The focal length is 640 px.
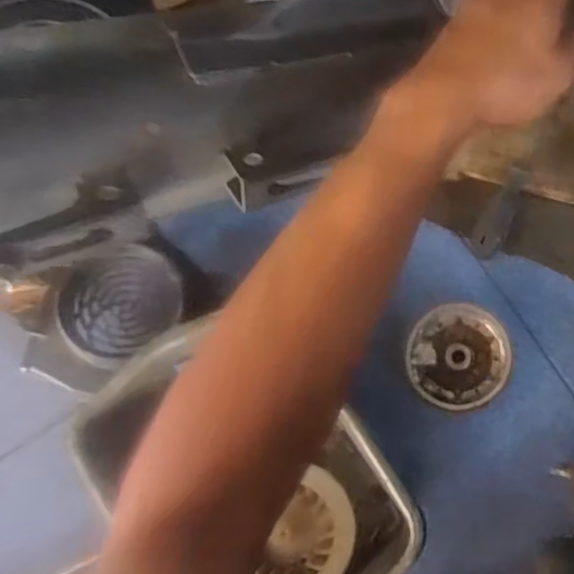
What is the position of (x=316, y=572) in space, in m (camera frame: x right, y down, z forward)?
(0.035, 0.261, 0.598)

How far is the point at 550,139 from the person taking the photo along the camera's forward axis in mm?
635

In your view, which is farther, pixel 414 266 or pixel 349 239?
pixel 414 266

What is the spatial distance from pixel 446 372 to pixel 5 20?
0.450 m

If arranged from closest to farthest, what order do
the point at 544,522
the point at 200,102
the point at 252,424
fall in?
1. the point at 252,424
2. the point at 200,102
3. the point at 544,522

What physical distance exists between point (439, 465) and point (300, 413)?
0.379m

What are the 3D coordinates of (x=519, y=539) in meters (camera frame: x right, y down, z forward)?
(0.231, 0.251, 0.596)

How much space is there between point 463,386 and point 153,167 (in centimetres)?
39.4

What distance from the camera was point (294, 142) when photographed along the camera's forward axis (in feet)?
1.321

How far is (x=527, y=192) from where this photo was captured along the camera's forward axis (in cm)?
62.3

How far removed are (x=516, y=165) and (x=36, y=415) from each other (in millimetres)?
585

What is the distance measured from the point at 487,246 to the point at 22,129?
17.47 inches

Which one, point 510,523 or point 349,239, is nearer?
point 349,239

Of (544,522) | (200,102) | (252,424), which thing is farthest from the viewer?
(544,522)

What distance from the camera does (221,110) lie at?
14.39 inches

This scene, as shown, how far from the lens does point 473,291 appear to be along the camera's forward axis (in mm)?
646

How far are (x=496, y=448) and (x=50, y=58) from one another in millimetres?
501

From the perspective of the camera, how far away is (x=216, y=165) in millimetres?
381

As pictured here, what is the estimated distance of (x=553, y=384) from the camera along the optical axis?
0.607 meters

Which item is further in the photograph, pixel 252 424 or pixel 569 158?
pixel 569 158

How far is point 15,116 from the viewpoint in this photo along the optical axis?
344 millimetres

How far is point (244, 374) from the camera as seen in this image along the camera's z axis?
0.288 metres

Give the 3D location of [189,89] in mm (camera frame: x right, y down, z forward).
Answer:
(-46, -105, 361)
